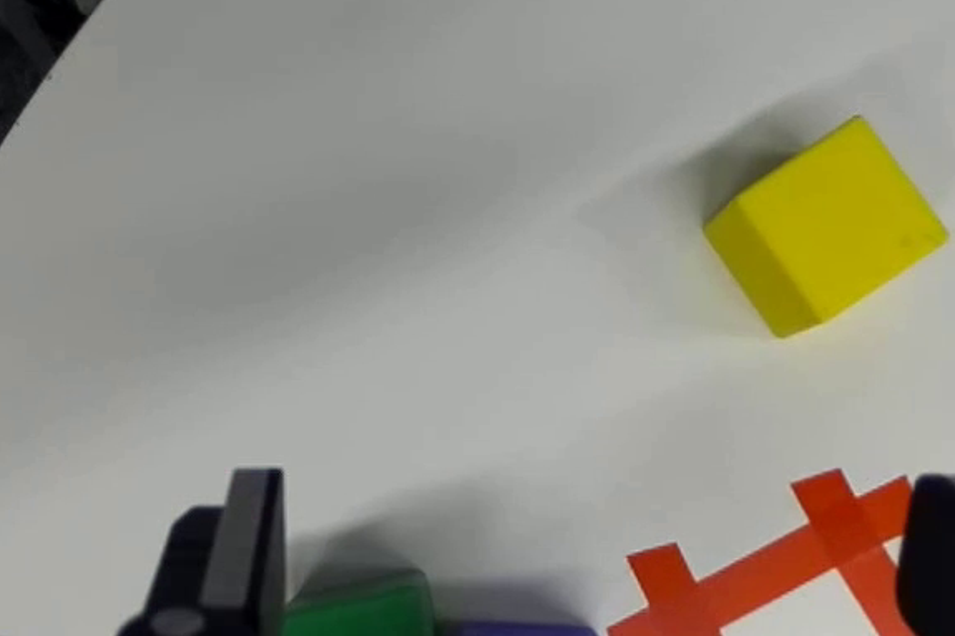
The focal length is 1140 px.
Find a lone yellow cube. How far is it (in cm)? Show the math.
Location: (831, 228)
Opposite edges: (738, 287), (907, 174)
Size in the image = sqrt((907 - 738)^2 + (287 - 174)^2) = 203 px
Real size: about 6.5 cm
Depth = focal length * real size / size in the image = 1140 * 6.5 / 203 = 36.5 cm
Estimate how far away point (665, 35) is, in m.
0.423
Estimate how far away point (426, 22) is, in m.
0.431
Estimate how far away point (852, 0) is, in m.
0.418
